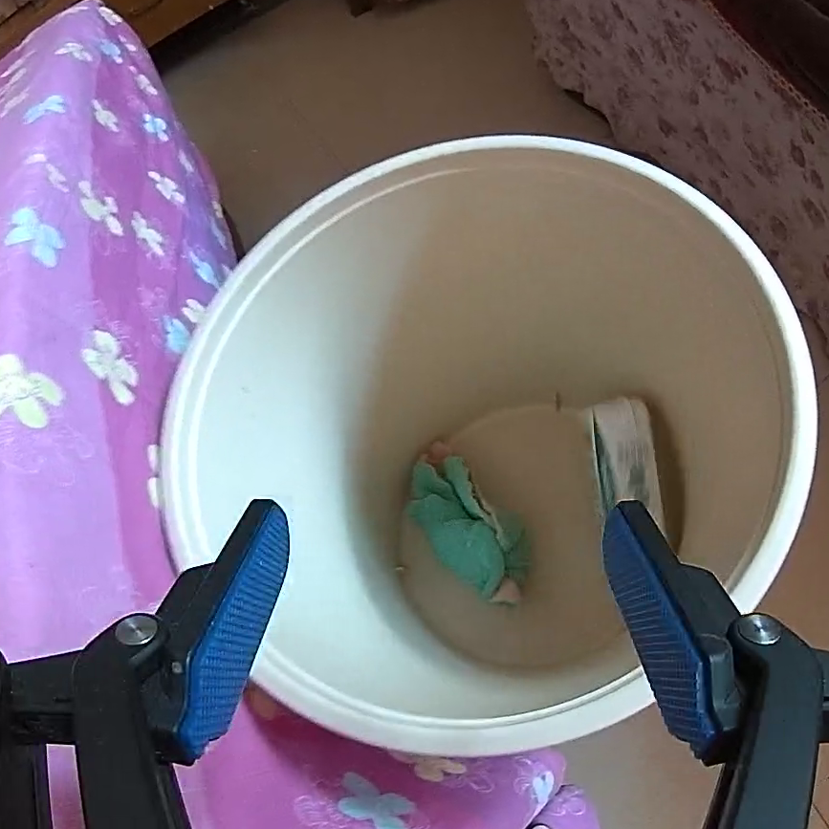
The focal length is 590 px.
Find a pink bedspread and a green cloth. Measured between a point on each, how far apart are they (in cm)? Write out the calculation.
Pink bedspread: pixel (9, 302), depth ≈ 19.0 cm
Green cloth: pixel (476, 544), depth ≈ 39.9 cm
Difference in the image plane ≈ 25.0 cm
Depth difference = 39.9 − 19.0 = 20.9 cm
Straight-line distance = √(difference in the image plane² + depth difference²) = √(25.0² + 20.9²) = 32.6 cm
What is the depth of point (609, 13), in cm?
55.3
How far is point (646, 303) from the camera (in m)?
0.297
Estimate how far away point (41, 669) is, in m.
0.063
